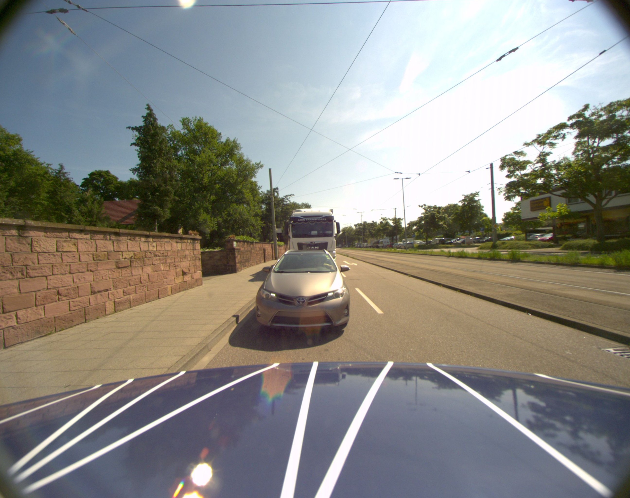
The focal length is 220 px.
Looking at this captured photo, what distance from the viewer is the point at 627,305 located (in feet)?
16.1

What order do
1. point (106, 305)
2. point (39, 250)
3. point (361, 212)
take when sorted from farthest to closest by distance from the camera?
point (361, 212), point (106, 305), point (39, 250)

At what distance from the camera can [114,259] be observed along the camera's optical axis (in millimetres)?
5150

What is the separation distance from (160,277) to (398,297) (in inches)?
288

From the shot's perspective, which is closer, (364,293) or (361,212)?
(364,293)

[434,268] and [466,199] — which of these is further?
[466,199]

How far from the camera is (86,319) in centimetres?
446

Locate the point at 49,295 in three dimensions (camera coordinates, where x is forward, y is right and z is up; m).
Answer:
(3.86, -4.66, -0.77)

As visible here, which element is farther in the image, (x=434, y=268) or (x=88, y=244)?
(x=434, y=268)

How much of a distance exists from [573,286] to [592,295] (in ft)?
4.05

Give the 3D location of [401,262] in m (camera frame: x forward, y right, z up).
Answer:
(17.32, 6.67, -0.91)

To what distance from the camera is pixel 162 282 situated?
6.68 m

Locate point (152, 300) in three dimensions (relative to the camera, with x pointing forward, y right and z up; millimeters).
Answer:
(6238, -4612, -1380)

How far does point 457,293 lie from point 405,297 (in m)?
1.60

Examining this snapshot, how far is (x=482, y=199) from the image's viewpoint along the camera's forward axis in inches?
1591

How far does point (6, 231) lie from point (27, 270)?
0.65 metres

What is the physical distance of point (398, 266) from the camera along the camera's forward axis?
14932 mm

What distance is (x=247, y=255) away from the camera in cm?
1602

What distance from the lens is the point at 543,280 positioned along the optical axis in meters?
7.97

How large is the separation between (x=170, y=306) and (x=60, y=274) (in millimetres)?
2503

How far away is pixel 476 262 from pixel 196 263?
54.5 feet

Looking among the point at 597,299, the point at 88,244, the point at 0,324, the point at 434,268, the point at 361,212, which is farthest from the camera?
the point at 361,212

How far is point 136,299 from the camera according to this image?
5707 millimetres
